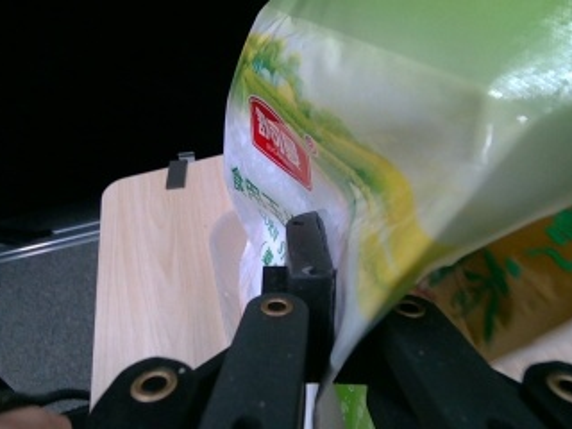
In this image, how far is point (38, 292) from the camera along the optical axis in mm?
1113

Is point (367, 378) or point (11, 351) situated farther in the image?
point (11, 351)

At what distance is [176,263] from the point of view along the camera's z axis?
14.65 inches

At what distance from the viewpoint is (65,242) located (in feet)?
3.983

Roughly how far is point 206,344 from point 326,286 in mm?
269

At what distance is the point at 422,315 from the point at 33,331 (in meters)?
1.238

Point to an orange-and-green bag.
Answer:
(555, 260)

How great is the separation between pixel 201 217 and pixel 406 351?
362 millimetres

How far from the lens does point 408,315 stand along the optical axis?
0.233 ft

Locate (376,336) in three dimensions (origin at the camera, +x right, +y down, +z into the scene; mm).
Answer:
(16, 22, 71)

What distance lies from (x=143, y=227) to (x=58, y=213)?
0.994 metres

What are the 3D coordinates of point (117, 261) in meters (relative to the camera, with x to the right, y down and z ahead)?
(-0.166, 0.046, 0.378)

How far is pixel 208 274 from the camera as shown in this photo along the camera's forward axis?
362 millimetres

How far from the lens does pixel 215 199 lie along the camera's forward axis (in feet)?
1.383

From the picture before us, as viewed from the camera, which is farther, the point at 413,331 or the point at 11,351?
the point at 11,351

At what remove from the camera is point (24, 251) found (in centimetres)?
119.9

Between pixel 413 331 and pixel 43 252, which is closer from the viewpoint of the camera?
pixel 413 331

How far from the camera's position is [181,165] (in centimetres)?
45.6
